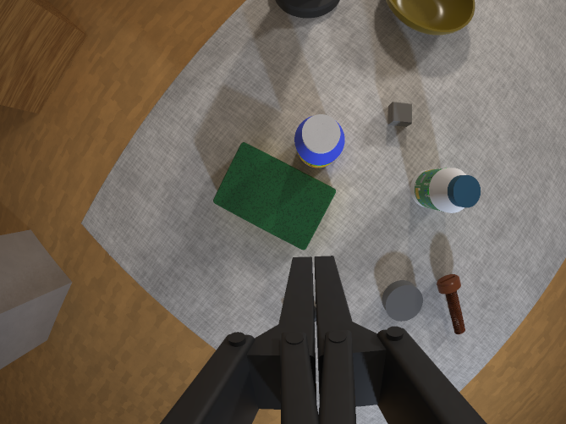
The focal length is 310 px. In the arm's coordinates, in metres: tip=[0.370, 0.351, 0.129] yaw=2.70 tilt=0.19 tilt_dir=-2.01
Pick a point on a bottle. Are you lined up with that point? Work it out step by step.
Bottle: at (319, 140)
Going straight down, the gripper lands at: (311, 221)
Gap right in the image ≈ 0.008 m
Gap up in the image ≈ 0.075 m
Image right, in the arm's axes = (cos(yaw), sin(yaw)) = (cos(2.70), sin(2.70)) = (-0.904, 0.427)
Image up, in the arm's axes = (-sin(yaw), cos(yaw)) = (-0.427, -0.904)
Move = gap right × image right + gap up × image up = 0.008 × (-0.904, 0.427) + 0.075 × (-0.427, -0.904) = (-0.039, -0.064) m
New position = tip + move = (0.370, 0.351) + (-0.039, -0.064) = (0.331, 0.287) m
Distance to move = √((-0.039)² + (-0.064)²) = 0.075 m
Lined up (within 0.02 m)? 0.075 ≥ 0.02, so no
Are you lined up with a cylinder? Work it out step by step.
Cylinder: at (402, 300)
Going straight down, the gripper lands at: (311, 221)
Gap right in the image ≈ 0.106 m
Gap up in the image ≈ -0.103 m
Image right, in the arm's axes = (cos(yaw), sin(yaw)) = (cos(2.70), sin(2.70)) = (-0.904, 0.427)
Image up, in the arm's axes = (-sin(yaw), cos(yaw)) = (-0.427, -0.904)
Move = gap right × image right + gap up × image up = 0.106 × (-0.904, 0.427) + (-0.103) × (-0.427, -0.904) = (-0.052, 0.138) m
New position = tip + move = (0.370, 0.351) + (-0.052, 0.138) = (0.318, 0.489) m
Distance to move = √((-0.052)² + 0.138²) = 0.147 m
Lined up (within 0.02 m)? 0.147 ≥ 0.02, so no
